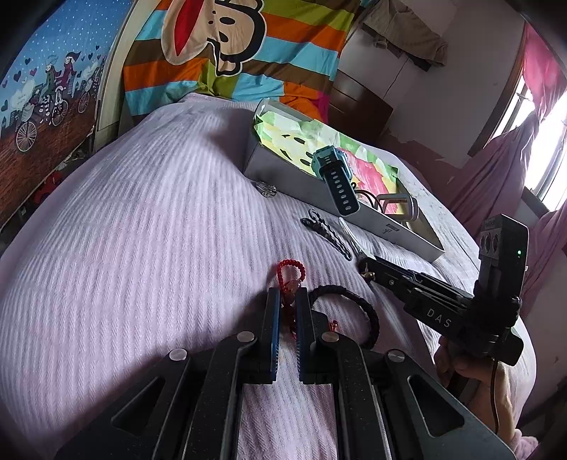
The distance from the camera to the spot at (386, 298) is 16.7 centimetres.
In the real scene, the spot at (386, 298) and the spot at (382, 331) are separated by 3.8 centimetres, point to point.
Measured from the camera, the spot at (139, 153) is 12.4 centimetres away.
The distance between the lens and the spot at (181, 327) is 6.9 centimetres.
